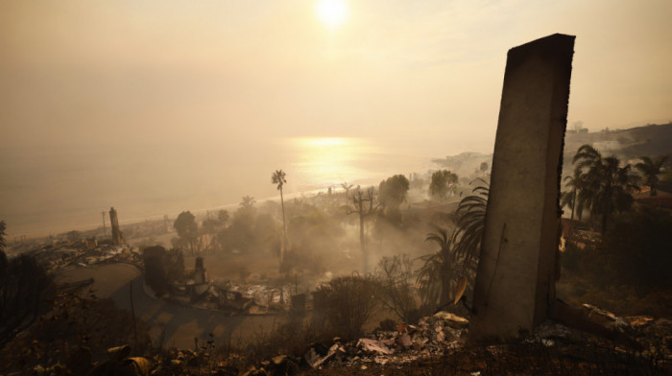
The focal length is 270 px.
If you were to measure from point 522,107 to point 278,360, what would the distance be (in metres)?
9.19

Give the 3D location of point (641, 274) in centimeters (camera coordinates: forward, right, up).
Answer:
(1619, 1837, -522)

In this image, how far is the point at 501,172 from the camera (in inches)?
280

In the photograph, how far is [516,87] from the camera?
679 centimetres

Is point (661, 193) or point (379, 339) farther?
point (661, 193)

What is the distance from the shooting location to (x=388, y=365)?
7238 mm

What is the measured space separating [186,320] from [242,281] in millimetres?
11499

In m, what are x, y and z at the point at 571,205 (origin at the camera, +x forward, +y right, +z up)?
(37.72, 33.00, -2.49)

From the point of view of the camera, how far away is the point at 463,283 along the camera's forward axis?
8758mm

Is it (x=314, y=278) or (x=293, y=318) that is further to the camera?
(x=314, y=278)

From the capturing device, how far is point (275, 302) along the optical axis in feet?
87.1

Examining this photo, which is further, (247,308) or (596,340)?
(247,308)

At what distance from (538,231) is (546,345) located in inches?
96.8

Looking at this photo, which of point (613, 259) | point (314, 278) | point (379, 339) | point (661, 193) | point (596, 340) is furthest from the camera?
point (661, 193)

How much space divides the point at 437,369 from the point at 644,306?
1422 cm

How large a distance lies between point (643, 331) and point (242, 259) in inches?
1855

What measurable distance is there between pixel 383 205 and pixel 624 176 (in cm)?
3168

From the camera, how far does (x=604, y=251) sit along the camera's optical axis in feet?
61.7

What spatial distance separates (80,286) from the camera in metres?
29.2

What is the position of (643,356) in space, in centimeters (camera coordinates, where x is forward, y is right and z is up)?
(523, 598, -327)

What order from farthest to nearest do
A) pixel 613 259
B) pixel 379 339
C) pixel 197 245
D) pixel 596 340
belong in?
pixel 197 245
pixel 613 259
pixel 379 339
pixel 596 340

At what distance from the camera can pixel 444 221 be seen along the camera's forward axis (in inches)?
1731

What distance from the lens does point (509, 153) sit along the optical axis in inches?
273
